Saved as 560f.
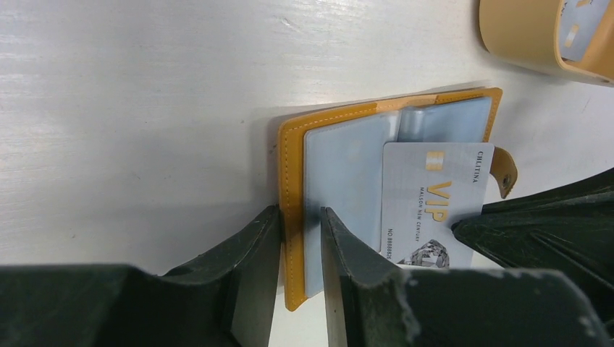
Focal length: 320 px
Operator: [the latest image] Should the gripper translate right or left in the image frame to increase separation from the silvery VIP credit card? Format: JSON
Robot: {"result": "left"}
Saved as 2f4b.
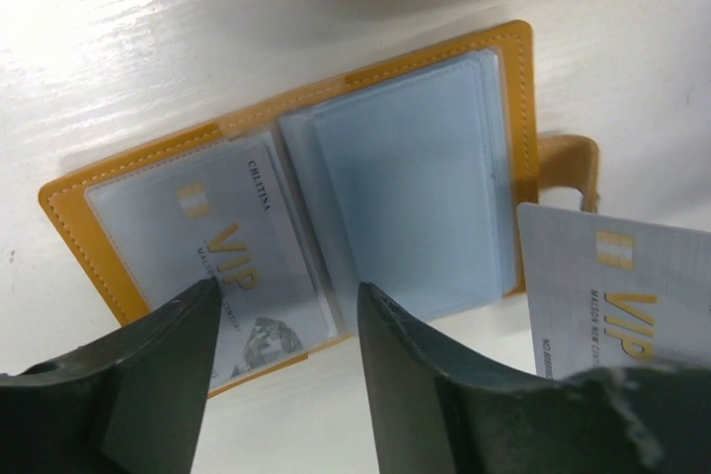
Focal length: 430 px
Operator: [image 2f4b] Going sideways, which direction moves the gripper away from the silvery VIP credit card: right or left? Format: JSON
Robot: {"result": "right"}
